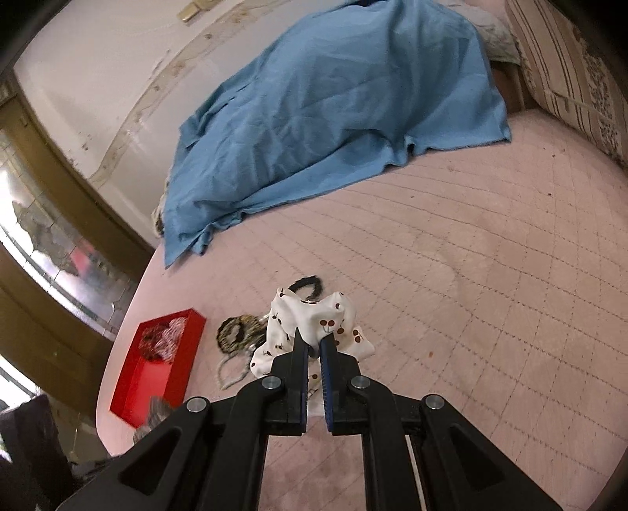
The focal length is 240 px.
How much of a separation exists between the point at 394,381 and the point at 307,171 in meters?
0.43

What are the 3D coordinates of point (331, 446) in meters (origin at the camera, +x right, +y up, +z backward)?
(0.019, -0.157, -0.176)

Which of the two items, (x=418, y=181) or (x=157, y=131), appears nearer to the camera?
(x=418, y=181)

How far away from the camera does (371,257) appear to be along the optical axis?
0.977ft

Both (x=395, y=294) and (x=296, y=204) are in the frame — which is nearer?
(x=395, y=294)

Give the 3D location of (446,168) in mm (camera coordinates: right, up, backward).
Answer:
(223, 169, -321)

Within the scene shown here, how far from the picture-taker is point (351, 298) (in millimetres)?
276

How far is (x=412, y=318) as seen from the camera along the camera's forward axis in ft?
0.72

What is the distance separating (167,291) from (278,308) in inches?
22.90

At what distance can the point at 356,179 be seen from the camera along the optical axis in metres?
0.43

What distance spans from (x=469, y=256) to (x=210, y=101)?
88.0 cm

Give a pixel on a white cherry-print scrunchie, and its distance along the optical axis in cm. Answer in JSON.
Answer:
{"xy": [314, 318], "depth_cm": 11.0}

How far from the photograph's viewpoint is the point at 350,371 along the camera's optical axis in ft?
0.28

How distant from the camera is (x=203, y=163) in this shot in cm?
59.9

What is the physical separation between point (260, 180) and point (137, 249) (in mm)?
1031

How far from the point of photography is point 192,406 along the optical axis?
0.202 feet

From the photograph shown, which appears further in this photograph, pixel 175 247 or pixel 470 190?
pixel 175 247

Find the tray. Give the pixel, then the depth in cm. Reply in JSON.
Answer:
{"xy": [145, 383], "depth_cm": 36.9}

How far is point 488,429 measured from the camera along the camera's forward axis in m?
0.12
